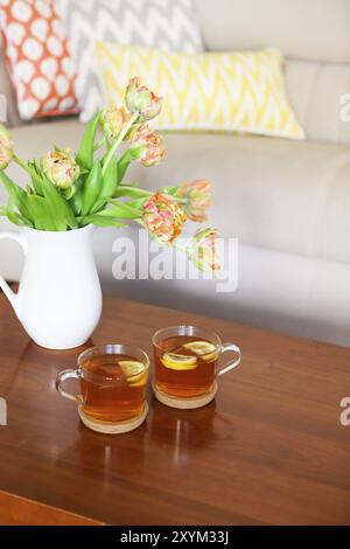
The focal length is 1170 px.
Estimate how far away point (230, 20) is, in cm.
271.9
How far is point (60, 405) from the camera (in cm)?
150.4
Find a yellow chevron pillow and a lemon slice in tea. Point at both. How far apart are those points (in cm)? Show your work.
Yellow chevron pillow: pixel (205, 89), depth ≈ 252.3 cm
Lemon slice in tea: pixel (179, 362), depth ≈ 148.5 cm
Difference in the image plane ≈ 51.5 cm
Depth difference = 252.3 − 148.5 = 103.8 cm
Total distance = √(difference in the image plane² + depth difference²) = √(51.5² + 103.8²) = 115.9 cm
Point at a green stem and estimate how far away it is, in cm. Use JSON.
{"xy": [119, 141], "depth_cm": 157.5}
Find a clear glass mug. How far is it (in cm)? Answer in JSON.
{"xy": [109, 383], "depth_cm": 142.6}
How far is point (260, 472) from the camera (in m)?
1.388
